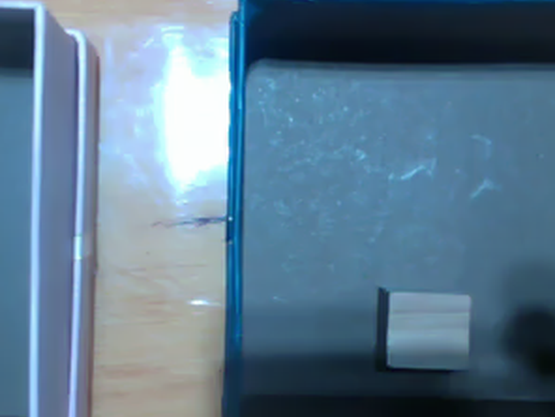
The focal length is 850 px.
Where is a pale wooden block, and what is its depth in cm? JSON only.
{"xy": [428, 316], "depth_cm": 30.0}
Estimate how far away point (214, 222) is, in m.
0.337
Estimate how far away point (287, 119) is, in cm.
33.2
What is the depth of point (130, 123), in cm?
33.7
